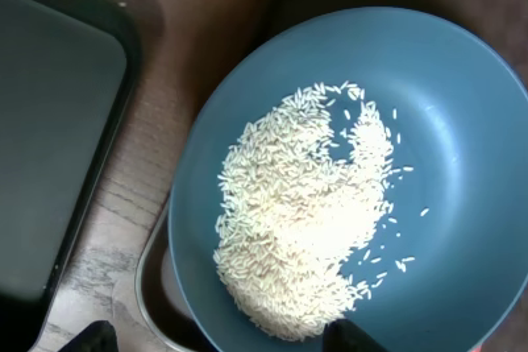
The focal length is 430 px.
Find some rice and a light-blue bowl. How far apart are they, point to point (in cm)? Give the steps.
Rice: pixel (304, 205), depth: about 24.9 cm
Light-blue bowl: pixel (427, 70), depth: about 22.7 cm
Difference in the image plane: about 9.5 cm
Depth difference = 24.9 - 22.7 = 2.2 cm
Straight-line distance = sqrt(difference in the image plane^2 + depth difference^2) = sqrt(9.5^2 + 2.2^2) = 9.8 cm
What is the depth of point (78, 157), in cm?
23.5
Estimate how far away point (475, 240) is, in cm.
25.0
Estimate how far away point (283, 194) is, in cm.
24.6
